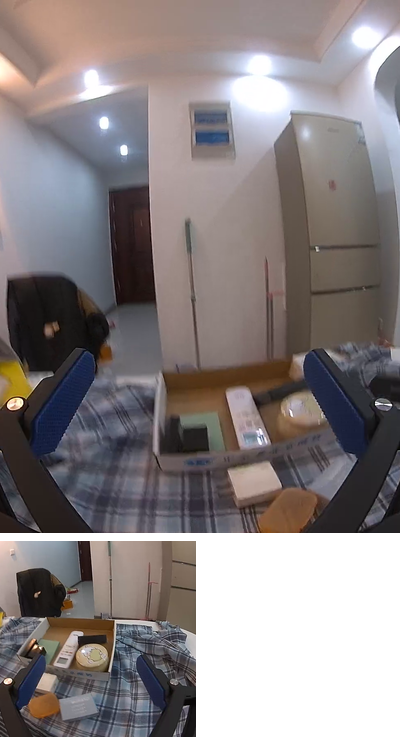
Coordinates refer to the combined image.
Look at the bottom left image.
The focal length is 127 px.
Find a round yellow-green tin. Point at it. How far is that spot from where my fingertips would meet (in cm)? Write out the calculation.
Where the fingertips would meet: at (90, 655), depth: about 12.9 cm
Round yellow-green tin: at (92, 657), depth: about 25.7 cm
Ahead = object depth - fingertip depth = 25.7 - 12.9 = 12.8 cm
Right of the fingertips: about 0.5 cm
Down from the fingertips: about 4.0 cm
Straight-line distance = sqrt(ahead^2 + right^2 + down^2) = sqrt(12.8^2 + 0.5^2 + 4.0^2) = 13.4 cm
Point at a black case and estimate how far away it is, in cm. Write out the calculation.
Location: (92, 639)
Opposite edges: (77, 642), (106, 637)
Size in the image = sqrt((106 - 77)^2 + (642 - 637)^2) = 29 px
True size: about 6.9 cm
Distance from the camera = focal length * true size / size in the image = 127 * 6.9 / 29 = 30.2 cm
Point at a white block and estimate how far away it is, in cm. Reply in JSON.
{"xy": [47, 683], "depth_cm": 23.3}
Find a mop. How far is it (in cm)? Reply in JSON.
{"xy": [110, 576], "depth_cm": 160.9}
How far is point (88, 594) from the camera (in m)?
3.175
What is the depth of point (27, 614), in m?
1.569
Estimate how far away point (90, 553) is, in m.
3.921
